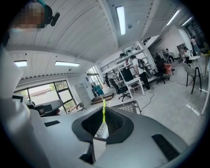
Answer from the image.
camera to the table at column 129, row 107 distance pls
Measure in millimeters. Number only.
702
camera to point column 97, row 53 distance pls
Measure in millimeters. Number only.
2717
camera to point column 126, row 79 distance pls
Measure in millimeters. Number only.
1916
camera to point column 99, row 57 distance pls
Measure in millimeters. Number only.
3277
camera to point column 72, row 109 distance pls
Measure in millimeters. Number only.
2859
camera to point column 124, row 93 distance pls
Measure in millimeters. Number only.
2316
